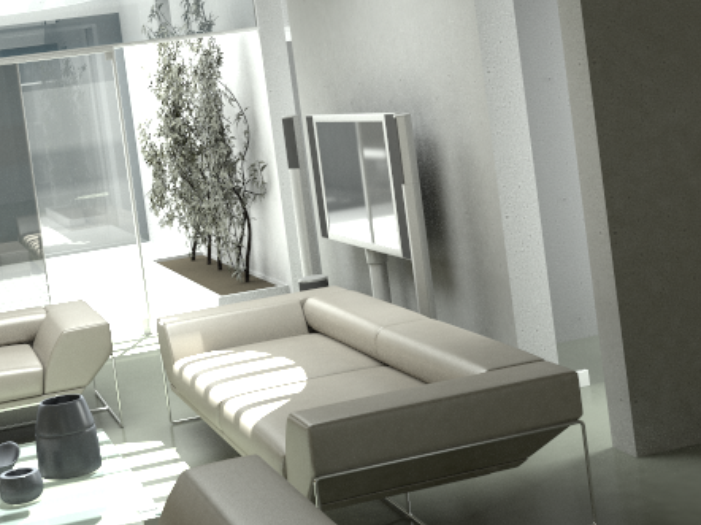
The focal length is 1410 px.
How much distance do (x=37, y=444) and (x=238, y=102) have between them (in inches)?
227

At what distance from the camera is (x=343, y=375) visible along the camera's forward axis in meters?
6.16

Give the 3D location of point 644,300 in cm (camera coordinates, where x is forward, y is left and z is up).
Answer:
(586, -120, -15)

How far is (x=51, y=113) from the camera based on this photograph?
990 centimetres

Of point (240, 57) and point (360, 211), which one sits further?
point (240, 57)

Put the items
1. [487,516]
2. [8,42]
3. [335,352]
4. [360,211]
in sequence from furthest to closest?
[8,42] → [360,211] → [335,352] → [487,516]

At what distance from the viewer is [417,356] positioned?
19.0ft

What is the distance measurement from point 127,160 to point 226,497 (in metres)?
6.30

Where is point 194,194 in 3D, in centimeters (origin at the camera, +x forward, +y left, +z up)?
(1188, 133, 58)

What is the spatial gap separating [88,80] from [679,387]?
5.47 metres

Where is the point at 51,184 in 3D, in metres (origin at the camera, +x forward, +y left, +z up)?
(9.95, 2.13, 0.55)

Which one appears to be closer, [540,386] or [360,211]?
[540,386]

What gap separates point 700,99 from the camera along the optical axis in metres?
5.86

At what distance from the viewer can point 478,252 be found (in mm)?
7116

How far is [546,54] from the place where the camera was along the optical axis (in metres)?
6.95

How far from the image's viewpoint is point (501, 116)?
672 cm

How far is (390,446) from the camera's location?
4.86 meters

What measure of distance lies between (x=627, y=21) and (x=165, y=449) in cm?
305

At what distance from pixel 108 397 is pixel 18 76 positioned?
107 inches

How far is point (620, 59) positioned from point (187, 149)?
21.4 ft

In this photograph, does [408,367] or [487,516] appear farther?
[408,367]

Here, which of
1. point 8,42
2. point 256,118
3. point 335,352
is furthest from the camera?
point 256,118

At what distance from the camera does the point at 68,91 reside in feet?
32.6
